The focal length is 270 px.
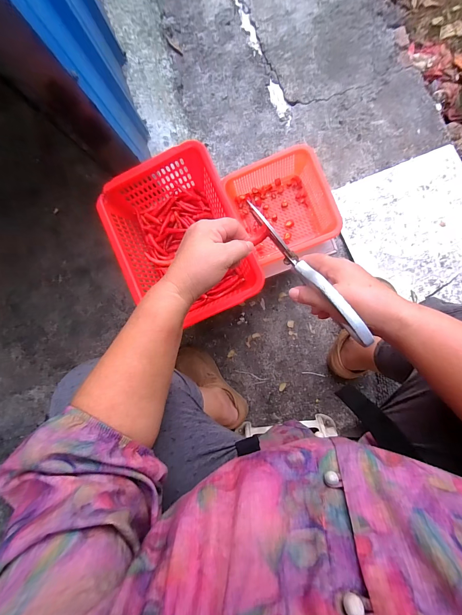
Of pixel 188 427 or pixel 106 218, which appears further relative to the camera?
pixel 106 218

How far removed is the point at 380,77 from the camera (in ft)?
2.52

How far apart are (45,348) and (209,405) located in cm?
55.0

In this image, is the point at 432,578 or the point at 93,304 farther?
the point at 93,304

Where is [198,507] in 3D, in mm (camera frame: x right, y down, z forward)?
(-25, 155, 209)

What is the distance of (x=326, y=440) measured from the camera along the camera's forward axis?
253mm

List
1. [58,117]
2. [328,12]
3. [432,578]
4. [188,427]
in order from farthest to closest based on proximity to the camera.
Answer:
1. [328,12]
2. [58,117]
3. [188,427]
4. [432,578]

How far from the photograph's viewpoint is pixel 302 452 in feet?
0.77

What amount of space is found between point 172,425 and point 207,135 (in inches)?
31.01

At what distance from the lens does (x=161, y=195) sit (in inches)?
21.11

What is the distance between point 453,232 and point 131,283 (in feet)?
2.60

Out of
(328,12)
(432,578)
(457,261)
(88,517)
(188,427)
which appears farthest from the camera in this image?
(328,12)

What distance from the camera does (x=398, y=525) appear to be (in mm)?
178

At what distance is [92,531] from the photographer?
197mm

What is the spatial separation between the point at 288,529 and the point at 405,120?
0.97 meters

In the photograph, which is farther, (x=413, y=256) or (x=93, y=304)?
(x=93, y=304)

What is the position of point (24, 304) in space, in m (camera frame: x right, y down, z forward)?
(-0.607, -0.010, 0.796)

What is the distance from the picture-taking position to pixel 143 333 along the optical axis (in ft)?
0.89

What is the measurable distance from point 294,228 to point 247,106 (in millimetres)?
506

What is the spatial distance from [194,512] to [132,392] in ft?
0.38

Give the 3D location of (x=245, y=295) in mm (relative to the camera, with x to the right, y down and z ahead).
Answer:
(25, -21, 453)

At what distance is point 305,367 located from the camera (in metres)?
0.72

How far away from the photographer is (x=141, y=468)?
252 mm
